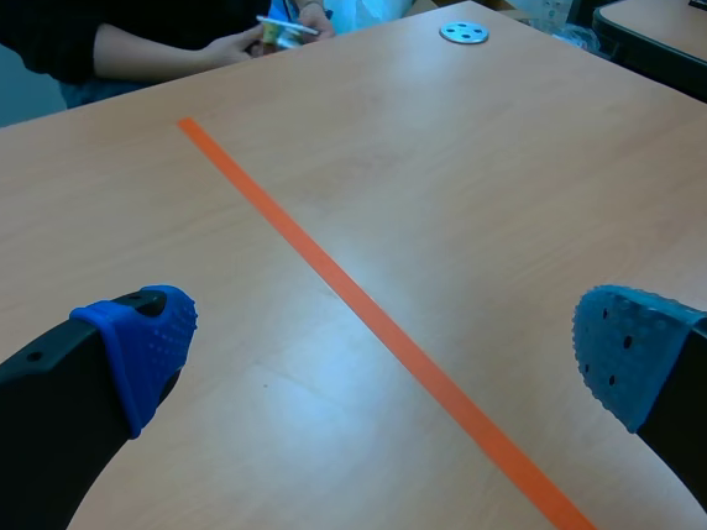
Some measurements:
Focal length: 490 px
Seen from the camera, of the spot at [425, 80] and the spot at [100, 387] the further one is the spot at [425, 80].
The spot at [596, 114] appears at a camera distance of six hundred thirty-one millimetres.
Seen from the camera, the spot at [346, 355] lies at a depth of three hundred sixty-one millimetres.
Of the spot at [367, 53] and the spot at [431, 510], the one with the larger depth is the spot at [367, 53].
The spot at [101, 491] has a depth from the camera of two hundred eighty-five millimetres.
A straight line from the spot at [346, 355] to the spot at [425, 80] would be four hundred forty-nine millimetres long.
